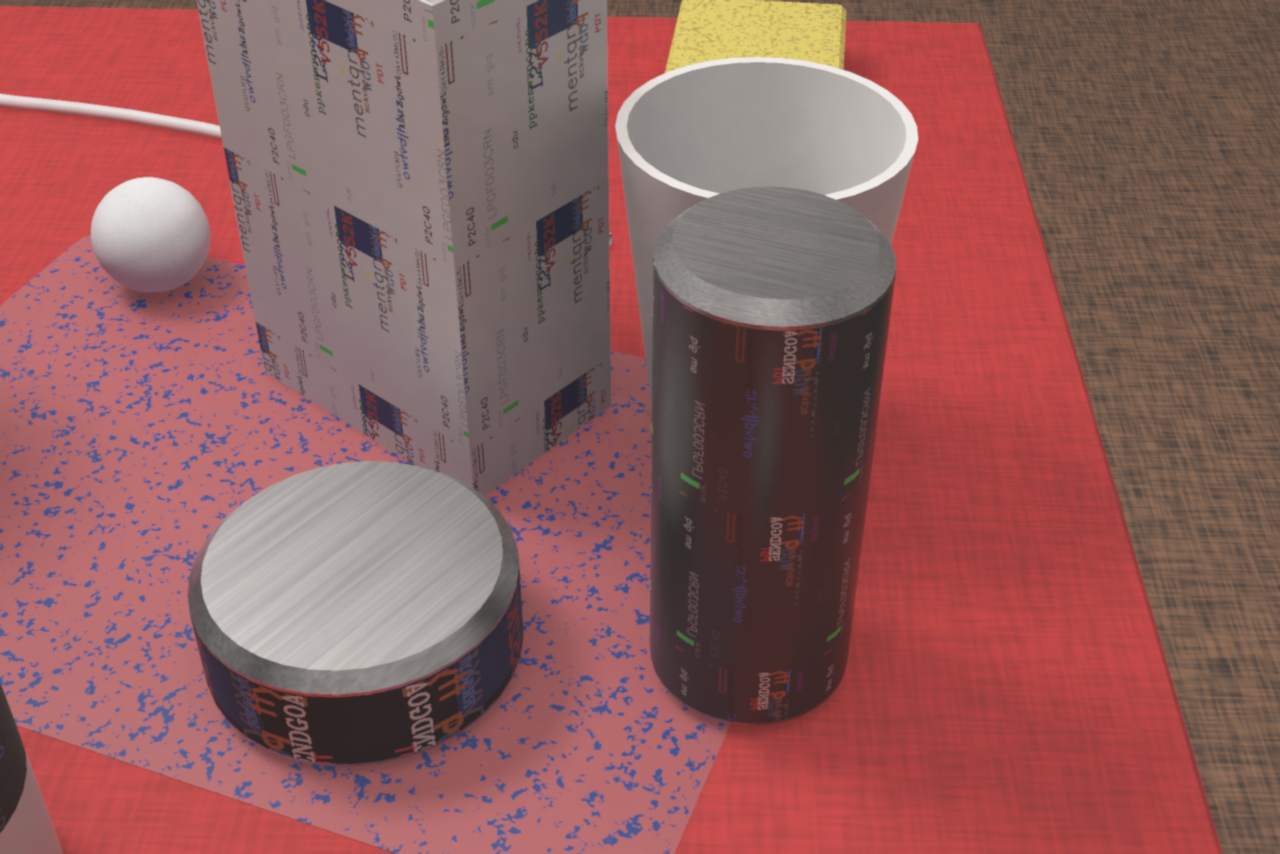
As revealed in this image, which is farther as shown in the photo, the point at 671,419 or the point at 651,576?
the point at 651,576

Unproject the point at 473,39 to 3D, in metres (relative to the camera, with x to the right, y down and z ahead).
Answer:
(-0.041, -0.096, 0.397)

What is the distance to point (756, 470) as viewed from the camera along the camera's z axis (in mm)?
358

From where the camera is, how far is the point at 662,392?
0.364 meters

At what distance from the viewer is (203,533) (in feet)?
1.552

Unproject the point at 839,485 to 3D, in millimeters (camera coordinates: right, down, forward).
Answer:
(46, 13, 367)

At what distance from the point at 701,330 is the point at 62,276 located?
324 millimetres

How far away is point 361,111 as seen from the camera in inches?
16.63

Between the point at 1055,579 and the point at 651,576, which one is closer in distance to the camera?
the point at 651,576

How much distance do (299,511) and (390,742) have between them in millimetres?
69

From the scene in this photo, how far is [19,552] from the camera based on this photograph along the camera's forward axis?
0.467m

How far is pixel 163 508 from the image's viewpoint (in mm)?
481

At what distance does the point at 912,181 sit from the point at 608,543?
0.236m

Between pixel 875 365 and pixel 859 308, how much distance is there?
0.021m

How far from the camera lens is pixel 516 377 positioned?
47.2cm

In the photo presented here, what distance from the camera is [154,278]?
0.550 meters

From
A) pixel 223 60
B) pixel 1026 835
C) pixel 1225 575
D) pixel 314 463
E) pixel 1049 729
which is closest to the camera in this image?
pixel 1026 835

